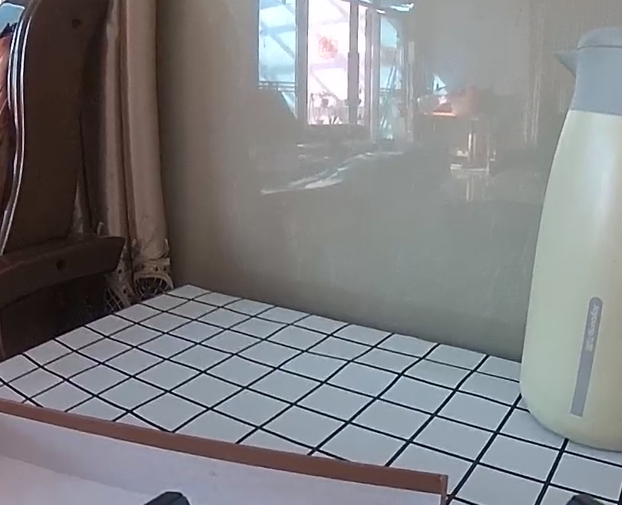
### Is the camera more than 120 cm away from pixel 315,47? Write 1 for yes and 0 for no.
0

